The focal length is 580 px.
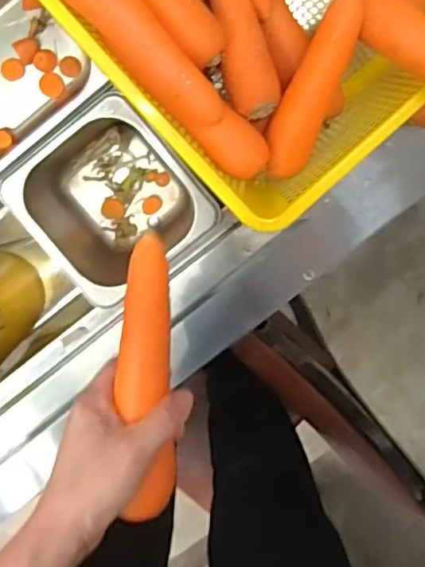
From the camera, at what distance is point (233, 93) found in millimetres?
442

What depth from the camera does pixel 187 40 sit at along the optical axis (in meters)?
0.41

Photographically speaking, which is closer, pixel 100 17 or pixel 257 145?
pixel 100 17

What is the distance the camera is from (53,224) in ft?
2.18

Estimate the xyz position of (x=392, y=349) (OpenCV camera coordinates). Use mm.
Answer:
(499, 174, 1640)

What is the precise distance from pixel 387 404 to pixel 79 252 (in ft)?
4.11

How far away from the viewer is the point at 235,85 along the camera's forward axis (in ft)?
1.44

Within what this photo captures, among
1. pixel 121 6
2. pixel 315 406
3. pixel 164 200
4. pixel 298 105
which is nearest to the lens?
pixel 121 6

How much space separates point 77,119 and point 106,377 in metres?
0.26

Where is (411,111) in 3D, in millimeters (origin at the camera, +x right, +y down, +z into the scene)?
(158, -135, 433)

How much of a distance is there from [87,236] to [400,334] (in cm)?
116.4

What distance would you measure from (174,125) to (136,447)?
0.23 meters

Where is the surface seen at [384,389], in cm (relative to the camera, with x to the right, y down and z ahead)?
(48.2, 28.2, 167.6)

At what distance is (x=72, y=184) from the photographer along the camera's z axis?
26.30 inches

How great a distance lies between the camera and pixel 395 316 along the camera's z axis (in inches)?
63.18

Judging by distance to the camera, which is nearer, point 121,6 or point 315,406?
point 121,6

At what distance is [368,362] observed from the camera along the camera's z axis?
1.67 metres

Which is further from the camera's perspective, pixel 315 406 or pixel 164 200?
pixel 315 406

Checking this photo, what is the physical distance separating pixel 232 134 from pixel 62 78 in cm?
26.9

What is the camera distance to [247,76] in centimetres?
43.6

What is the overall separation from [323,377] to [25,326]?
383mm

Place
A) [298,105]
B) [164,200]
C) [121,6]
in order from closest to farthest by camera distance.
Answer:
[121,6], [298,105], [164,200]

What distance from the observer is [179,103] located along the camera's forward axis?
1.351 ft
